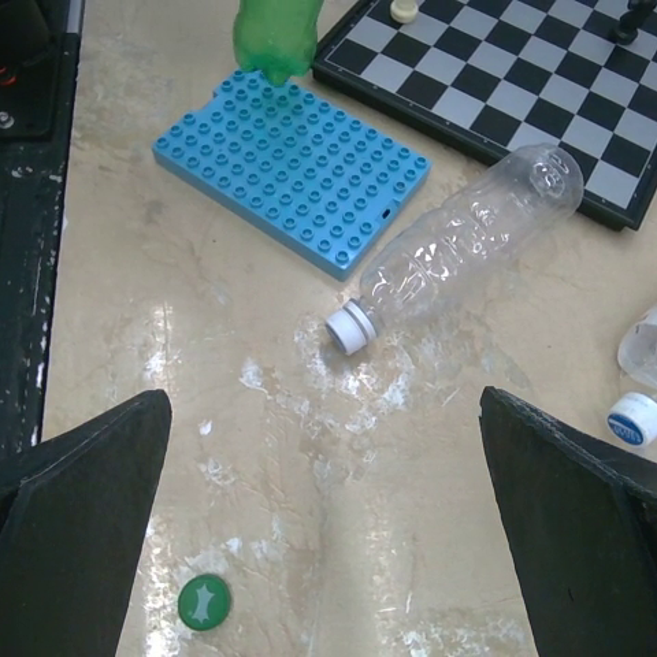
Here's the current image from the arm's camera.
<question>If I flick the blue-and-white cap at (635, 420) sideways toward whichever left-or-right border of the image is closest, does it go right or left?</question>
<answer>right</answer>
<question>From the camera's view, the space between the loose green cap at (204, 600) and the blue-and-white cap at (635, 420) lies on which side of the loose green cap at (204, 600), left or right?</question>
<answer>right</answer>
<question>Would the loose green cap at (204, 600) have a smaller row number than the white cap at (355, 330) in an image array where row 0 is the top?</question>
<answer>no</answer>
<question>Because of the loose green cap at (204, 600), which side of the frame is the safe lane, left or right?</question>
<answer>right</answer>
<question>With y measured downward from the top of the image, whose center has the lower y number, the blue-and-white cap at (635, 420) or the loose green cap at (204, 600)?</question>
<answer>the blue-and-white cap</answer>
